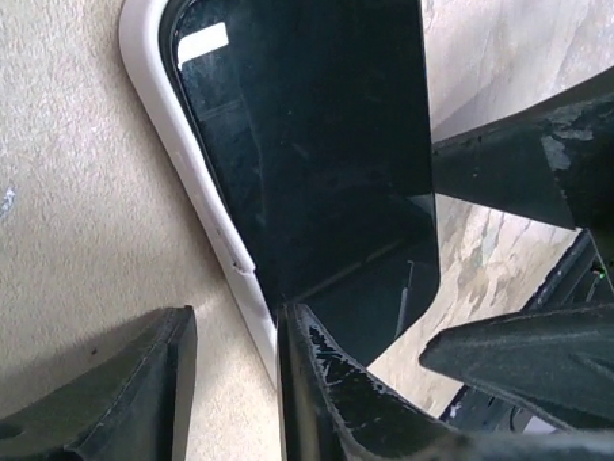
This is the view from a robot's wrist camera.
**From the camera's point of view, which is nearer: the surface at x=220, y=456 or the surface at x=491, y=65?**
The surface at x=220, y=456.

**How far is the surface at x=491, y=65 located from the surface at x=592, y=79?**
5.5 cm.

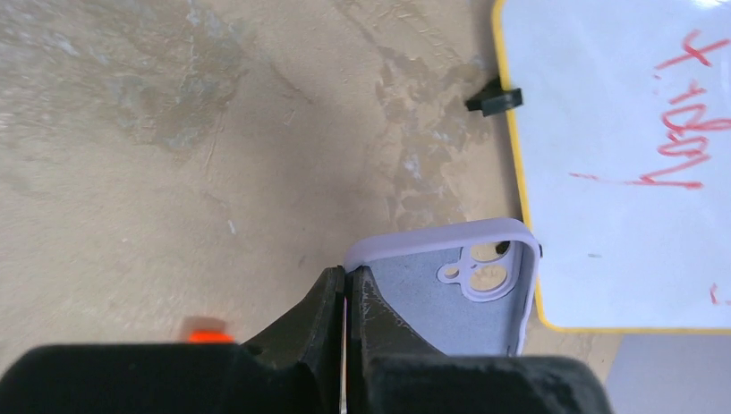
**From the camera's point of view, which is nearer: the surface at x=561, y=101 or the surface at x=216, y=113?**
The surface at x=216, y=113.

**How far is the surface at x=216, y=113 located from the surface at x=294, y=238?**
9.0 cm.

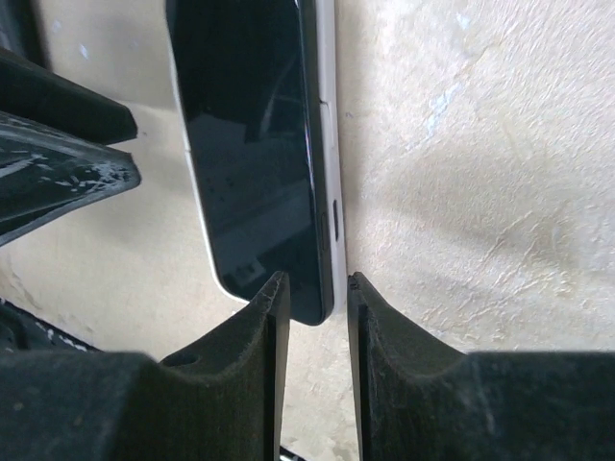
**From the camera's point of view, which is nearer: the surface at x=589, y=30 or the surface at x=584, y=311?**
The surface at x=589, y=30.

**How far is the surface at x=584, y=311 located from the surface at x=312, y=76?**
13.6 cm.

